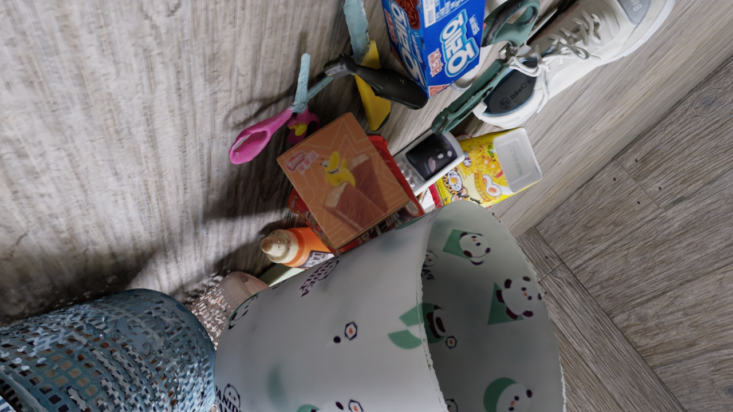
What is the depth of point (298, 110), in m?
0.406
